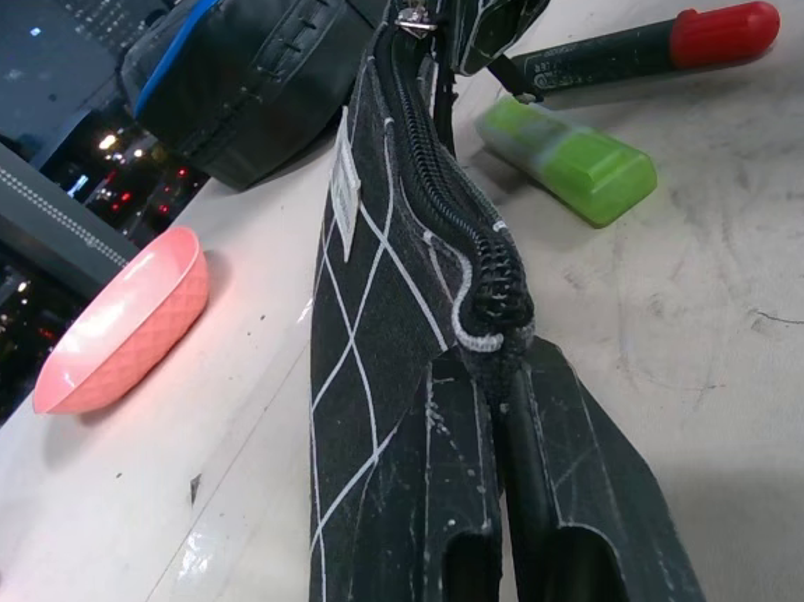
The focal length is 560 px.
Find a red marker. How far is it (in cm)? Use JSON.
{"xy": [694, 41], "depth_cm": 19.9}
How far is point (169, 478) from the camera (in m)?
0.257
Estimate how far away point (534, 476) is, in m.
0.064
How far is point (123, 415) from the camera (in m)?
0.343
